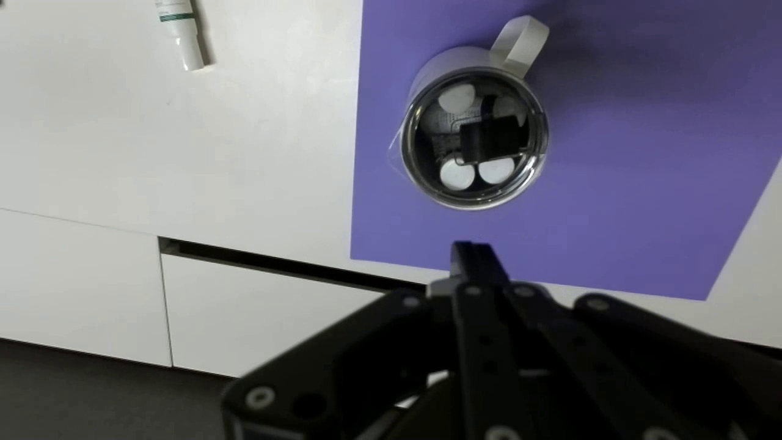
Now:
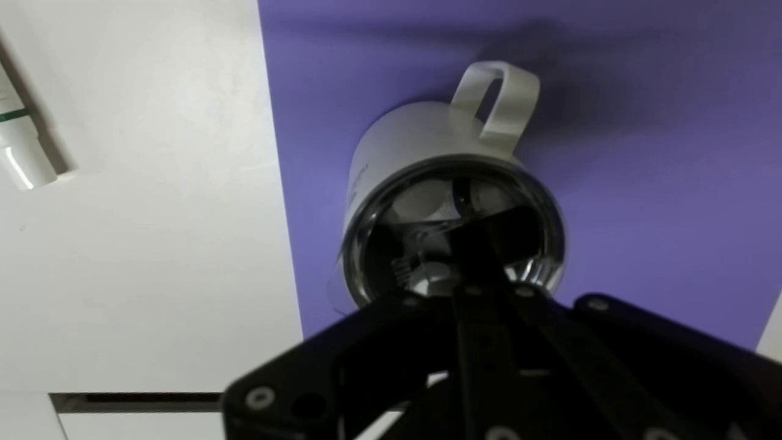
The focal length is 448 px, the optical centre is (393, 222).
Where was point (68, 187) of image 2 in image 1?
[208, 76]
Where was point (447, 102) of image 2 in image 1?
[488, 49]
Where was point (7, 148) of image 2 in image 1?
[177, 38]
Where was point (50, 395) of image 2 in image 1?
[158, 237]
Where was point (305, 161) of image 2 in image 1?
[377, 81]
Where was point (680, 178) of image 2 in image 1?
[664, 137]
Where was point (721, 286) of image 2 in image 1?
[688, 235]
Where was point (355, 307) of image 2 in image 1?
[403, 167]
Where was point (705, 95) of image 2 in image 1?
[691, 71]
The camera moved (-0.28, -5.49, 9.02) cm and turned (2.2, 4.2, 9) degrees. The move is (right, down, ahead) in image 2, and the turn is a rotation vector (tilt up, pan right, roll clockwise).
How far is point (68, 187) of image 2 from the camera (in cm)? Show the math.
Match in image 1: (208, 76)
Lens distortion: small
Corrected for the turn = (208, 76) rotated by (-2.2, -4.2, -9) degrees = (151, 124)
Disparity in x = 151 - 68 = 83 px
Pixels from centre = 151 - 393 = -242 px
Depth = (focal length * move right - pixels from centre * move ahead) / disparity = (448 * (-0.28) - (-242) * 9.02) / 83 = (-125.44 - (-2182.84)) / 83 = 2057.4 / 83 = 24.8 cm
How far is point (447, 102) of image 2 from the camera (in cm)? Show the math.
Match in image 1: (488, 49)
Lens distortion: small
Corrected for the turn = (488, 49) rotated by (-2.2, -4.2, -9) degrees = (427, 60)
Disparity in y = 60 - 102 = -42 px
Pixels from centre = 60 - 222 = -162 px
Depth = (focal length * move down - pixels from centre * move ahead) / disparity = (448 * (-5.49) - (-162) * 9.02) / (-42) = (-2459.52 - (-1461.24)) / (-42) = -998.28 / (-42) = 23.8 cm
